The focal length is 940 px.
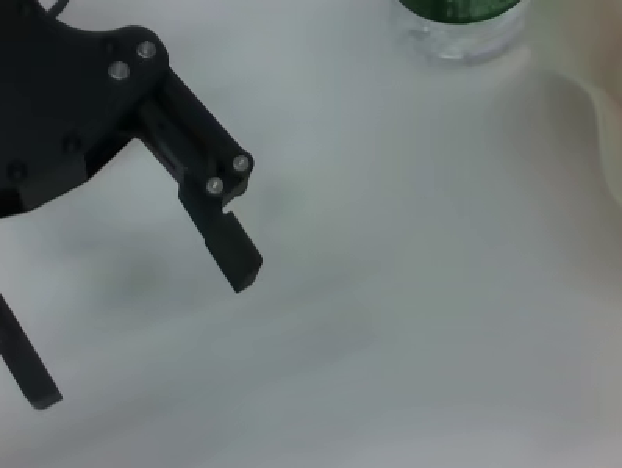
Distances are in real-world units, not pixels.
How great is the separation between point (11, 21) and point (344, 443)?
7.00 inches

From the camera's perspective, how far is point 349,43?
0.407 metres

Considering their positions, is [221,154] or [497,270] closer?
[221,154]

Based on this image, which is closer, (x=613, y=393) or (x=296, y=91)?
(x=613, y=393)

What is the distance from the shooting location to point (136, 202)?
38.4cm

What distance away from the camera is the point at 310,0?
1.378 ft

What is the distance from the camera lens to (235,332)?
0.353m

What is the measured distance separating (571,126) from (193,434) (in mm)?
188

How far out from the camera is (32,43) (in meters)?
0.243

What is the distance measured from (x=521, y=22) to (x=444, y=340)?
13.6cm

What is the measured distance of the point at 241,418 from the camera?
1.109ft

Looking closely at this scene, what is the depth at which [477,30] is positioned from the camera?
1.221 ft

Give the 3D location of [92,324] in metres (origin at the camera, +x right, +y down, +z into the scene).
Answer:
(-0.084, 0.035, 0.362)

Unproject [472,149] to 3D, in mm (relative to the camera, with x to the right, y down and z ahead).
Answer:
(64, -33, 377)

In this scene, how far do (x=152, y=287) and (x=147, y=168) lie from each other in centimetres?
5.4

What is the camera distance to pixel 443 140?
380 mm

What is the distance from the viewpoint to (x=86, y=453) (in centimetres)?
33.9

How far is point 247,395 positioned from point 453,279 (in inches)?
3.44

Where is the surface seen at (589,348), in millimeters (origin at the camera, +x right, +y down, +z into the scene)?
(98, 40, 335)

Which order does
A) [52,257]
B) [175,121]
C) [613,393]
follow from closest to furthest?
[175,121], [613,393], [52,257]

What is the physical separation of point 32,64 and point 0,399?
0.158 metres

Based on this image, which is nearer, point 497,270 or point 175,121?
point 175,121

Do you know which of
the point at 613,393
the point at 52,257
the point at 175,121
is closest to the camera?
the point at 175,121
